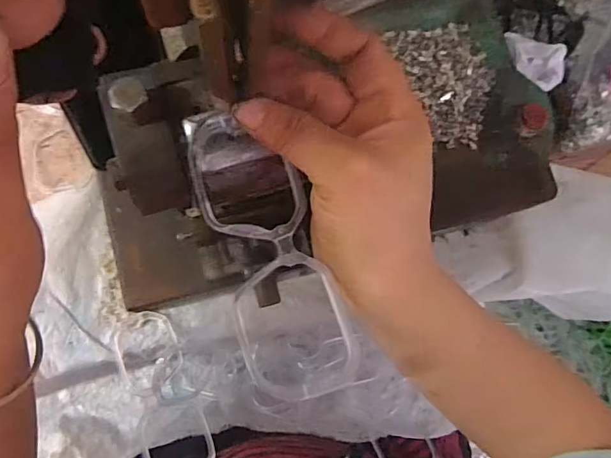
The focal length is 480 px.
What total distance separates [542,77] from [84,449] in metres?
0.595

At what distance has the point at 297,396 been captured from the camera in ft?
1.669

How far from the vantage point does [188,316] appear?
0.434 meters

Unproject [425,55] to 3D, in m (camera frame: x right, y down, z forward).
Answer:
(0.102, -0.148, 0.437)

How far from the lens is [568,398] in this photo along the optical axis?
0.312m

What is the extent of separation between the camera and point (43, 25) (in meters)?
0.137

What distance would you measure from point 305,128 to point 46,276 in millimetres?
320

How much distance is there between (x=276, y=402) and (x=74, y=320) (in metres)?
0.222

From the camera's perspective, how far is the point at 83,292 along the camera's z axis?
1.395 feet

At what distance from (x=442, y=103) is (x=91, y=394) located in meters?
0.482

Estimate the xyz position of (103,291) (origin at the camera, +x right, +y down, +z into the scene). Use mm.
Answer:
(-187, 58, 430)

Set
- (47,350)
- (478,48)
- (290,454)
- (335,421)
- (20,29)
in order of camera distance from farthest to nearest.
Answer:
(335,421) → (478,48) → (47,350) → (290,454) → (20,29)

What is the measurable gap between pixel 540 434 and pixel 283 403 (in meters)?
0.264

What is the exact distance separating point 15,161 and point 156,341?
31.9cm

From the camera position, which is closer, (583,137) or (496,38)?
(496,38)

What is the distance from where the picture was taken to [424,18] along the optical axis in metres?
0.456

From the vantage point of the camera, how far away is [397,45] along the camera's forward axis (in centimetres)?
43.6

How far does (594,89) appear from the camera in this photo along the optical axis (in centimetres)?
52.2

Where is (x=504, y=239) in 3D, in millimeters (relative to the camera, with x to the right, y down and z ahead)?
(190, 11, 485)

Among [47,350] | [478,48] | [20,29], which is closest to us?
[20,29]

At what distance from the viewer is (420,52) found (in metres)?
0.438

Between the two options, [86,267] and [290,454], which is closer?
[290,454]
